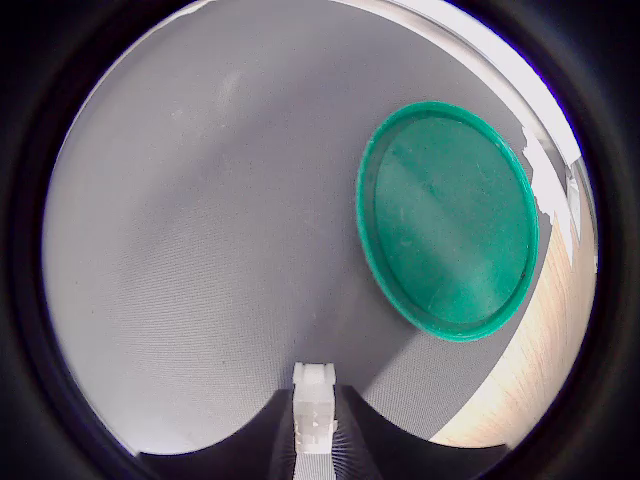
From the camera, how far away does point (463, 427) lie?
0.083 meters

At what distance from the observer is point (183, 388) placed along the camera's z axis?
7.6 centimetres

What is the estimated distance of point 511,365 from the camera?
0.284 feet

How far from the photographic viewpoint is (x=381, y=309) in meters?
0.083

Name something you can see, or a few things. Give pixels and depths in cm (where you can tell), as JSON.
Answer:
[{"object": "white terminal", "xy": [313, 408]}, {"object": "green lid", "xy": [448, 220], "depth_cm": 8.4}]

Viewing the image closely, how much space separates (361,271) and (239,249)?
0.036m

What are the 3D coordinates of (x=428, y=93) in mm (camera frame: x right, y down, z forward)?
(43, -64, 89)

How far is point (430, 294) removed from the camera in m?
0.082

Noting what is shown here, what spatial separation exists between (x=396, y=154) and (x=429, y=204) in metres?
0.019

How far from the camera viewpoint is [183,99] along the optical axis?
0.266 feet

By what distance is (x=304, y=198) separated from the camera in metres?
0.083

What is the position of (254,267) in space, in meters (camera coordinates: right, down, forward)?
(-0.020, 0.006, 0.080)

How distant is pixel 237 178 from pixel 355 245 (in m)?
0.041

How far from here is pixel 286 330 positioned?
8.0cm

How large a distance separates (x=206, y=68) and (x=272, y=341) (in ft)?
0.370
